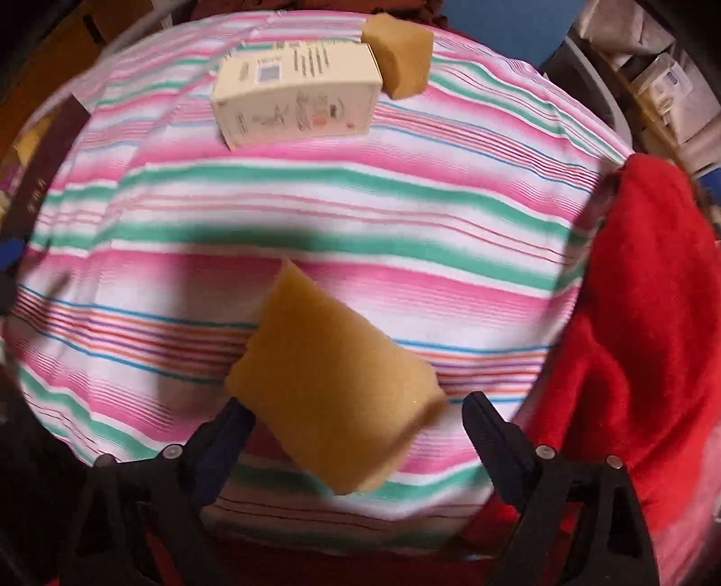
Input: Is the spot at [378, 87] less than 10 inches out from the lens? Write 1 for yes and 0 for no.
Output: 1
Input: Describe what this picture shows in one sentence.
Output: A gripper's two dark fingers are on either side of a tan block above a striped pink, green and white cloth, with a small box and another tan block farther back and red fabric to the right.
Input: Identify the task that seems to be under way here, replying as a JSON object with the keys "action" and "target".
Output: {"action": "grasping or placing", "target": "tan block between the gripper fingers"}
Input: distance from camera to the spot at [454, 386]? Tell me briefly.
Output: About 5.7 inches from the camera.
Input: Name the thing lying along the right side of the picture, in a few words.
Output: Red fuzzy fabric
